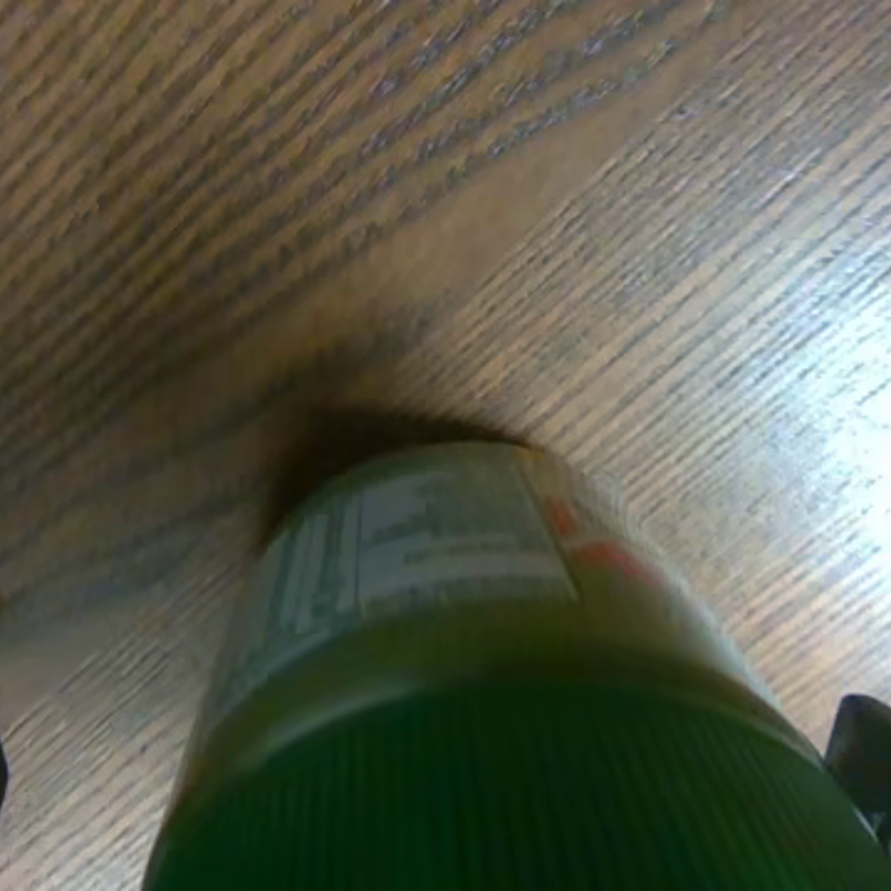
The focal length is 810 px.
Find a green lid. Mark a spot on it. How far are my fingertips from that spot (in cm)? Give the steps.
Where the fingertips would meet: pixel (416, 737), depth ~ 9.5 cm
Green lid: pixel (501, 783), depth ~ 5.2 cm
Ahead = object depth - fingertip depth = 5.2 - 9.5 = -4.3 cm
Right of the fingertips ~ 0.6 cm
Down from the fingertips ~ -1.3 cm
Distance = sqrt(ahead**2 + right**2 + down**2) = sqrt((-4.3)**2 + 0.6**2 + (-1.3)**2) = 4.5 cm
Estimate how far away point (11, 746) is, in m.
0.132
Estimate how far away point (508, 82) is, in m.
0.104
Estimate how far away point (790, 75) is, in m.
0.105
